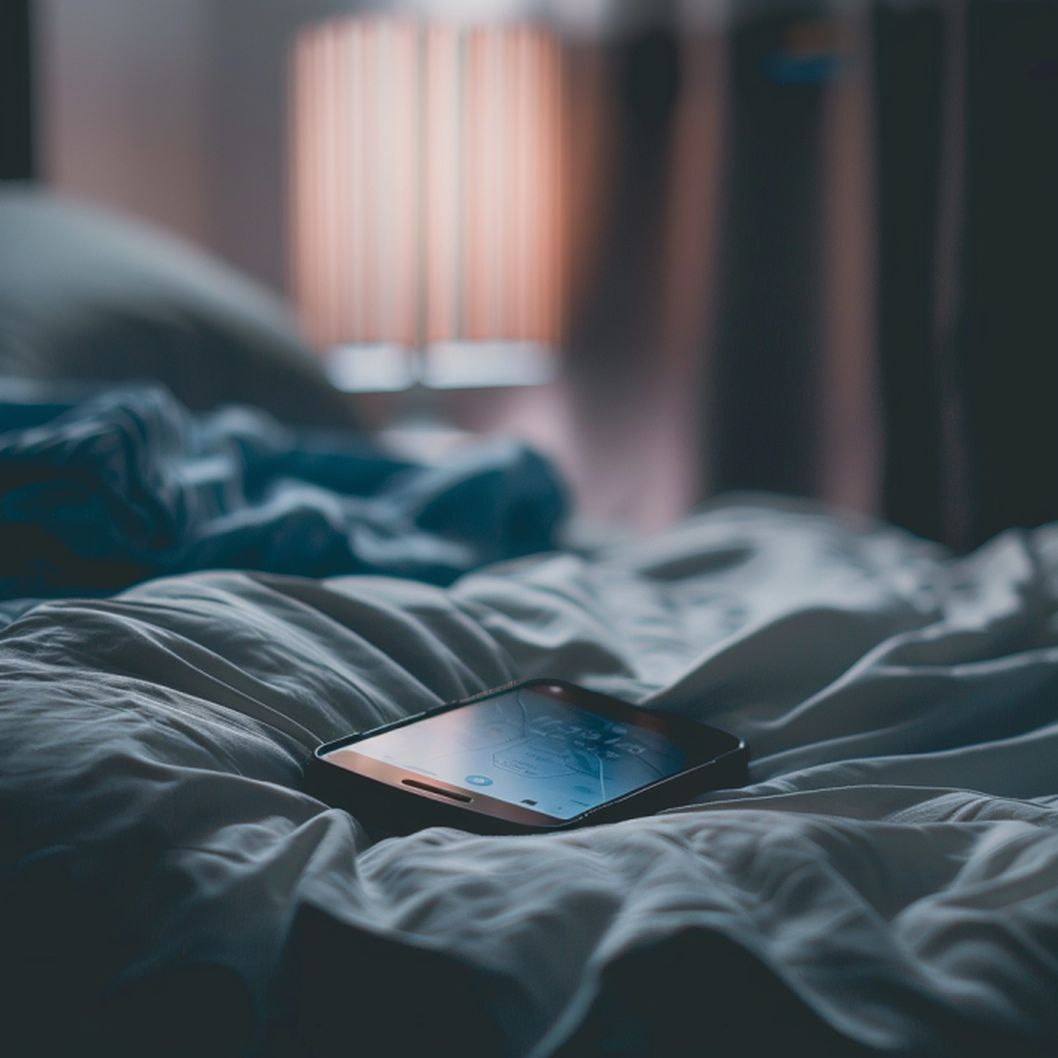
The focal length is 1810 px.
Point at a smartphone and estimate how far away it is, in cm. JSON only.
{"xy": [525, 764], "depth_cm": 55.7}
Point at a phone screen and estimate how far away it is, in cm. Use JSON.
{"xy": [529, 753], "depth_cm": 56.4}
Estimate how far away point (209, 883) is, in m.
0.45
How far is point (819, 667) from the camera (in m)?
0.66
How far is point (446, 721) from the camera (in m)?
0.57
